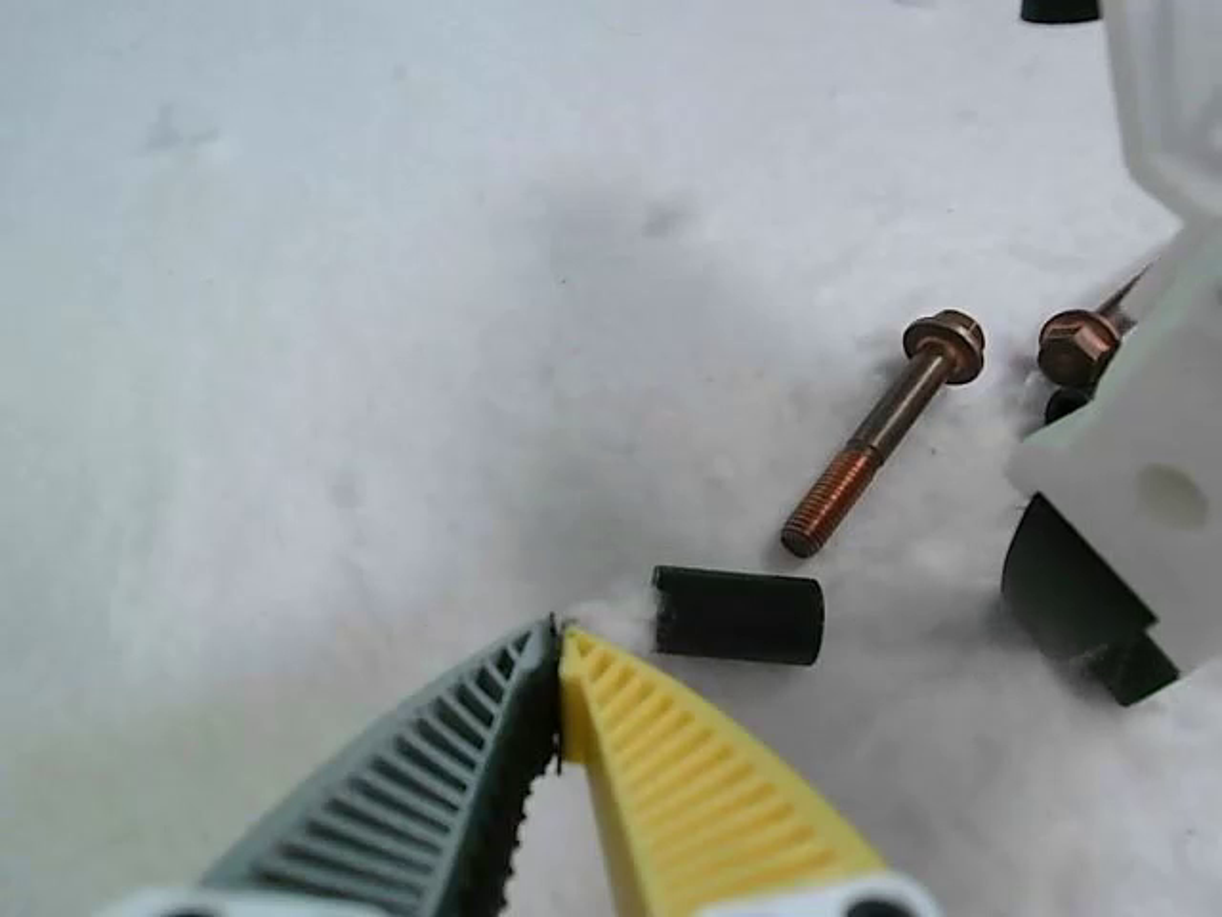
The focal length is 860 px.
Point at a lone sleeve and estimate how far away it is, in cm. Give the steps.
Location: (741, 616)
Edges: (657, 609), (824, 623)
Apparent size = √((824 - 657)² + (623 - 609)²) = 168 px
True size ≈ 3.3 cm
Distance from the camera = focal length · true size / apparent size = 860 · 3.3 / 168 = 16.9 cm
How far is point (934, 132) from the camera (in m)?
0.26
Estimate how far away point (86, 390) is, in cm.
20.5
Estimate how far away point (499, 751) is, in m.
0.10
